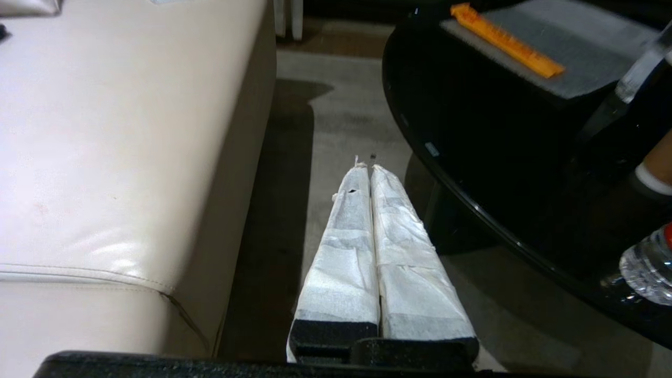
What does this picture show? A gripper with closed, white-wrapped fingers points at the floor between a cream-coloured padded seat on the left and a shiny black table on the right, which has an orange wrapper, a grey item and some bottles on it.
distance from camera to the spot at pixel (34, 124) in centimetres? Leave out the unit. 42.2
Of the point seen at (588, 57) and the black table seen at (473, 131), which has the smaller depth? black table
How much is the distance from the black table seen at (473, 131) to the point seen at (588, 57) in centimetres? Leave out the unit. 40.3
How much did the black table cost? The photo can't tell me what the table cost.
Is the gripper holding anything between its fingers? No, the fingers are closed and empty.
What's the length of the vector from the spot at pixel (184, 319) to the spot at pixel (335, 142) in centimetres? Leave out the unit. 80.2
